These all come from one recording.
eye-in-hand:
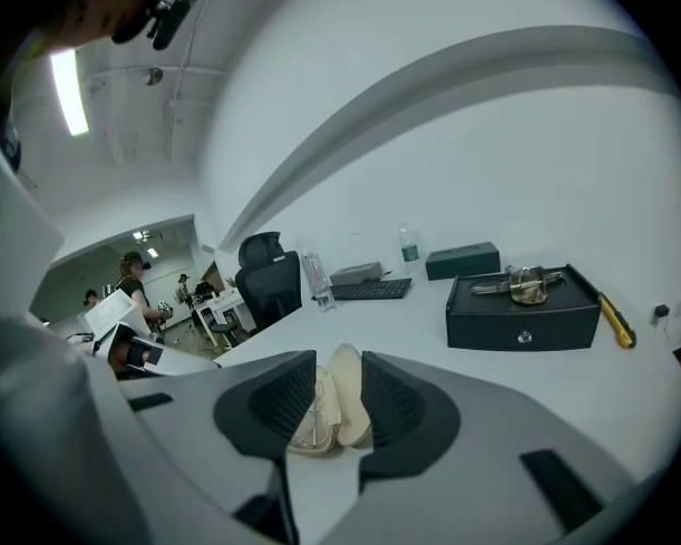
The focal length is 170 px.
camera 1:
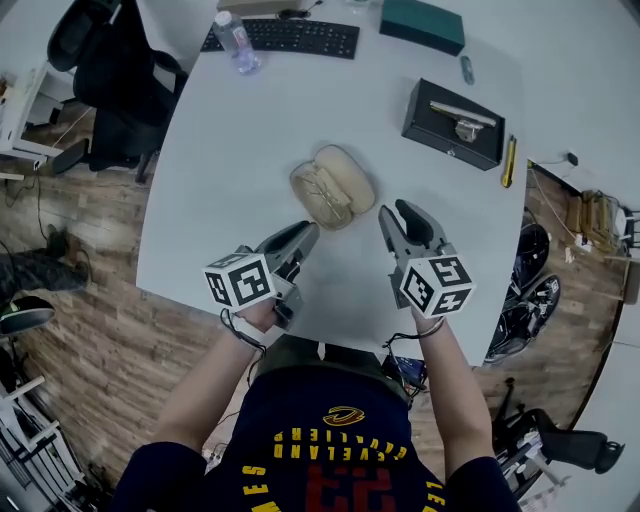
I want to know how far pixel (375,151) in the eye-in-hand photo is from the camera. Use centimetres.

In camera coordinates, pixel (375,151) in the eye-in-hand photo has a depth of 64.2 cm.

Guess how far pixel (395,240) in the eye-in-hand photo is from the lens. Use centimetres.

Measured from the camera, pixel (395,240) in the eye-in-hand photo is 74.3 cm away.

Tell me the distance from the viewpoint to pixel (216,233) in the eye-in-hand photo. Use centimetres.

From where the picture was taken, pixel (216,233) in the eye-in-hand photo is about 207.2 cm away.

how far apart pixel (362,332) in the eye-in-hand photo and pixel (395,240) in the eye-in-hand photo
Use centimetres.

The real-world distance between pixel (362,332) in the eye-in-hand photo and pixel (395,240) in the eye-in-hand photo is approximately 48.4 cm.

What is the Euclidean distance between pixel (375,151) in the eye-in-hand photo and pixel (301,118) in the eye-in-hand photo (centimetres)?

In the real scene, pixel (375,151) in the eye-in-hand photo and pixel (301,118) in the eye-in-hand photo are separated by 38.9 cm, point to point.

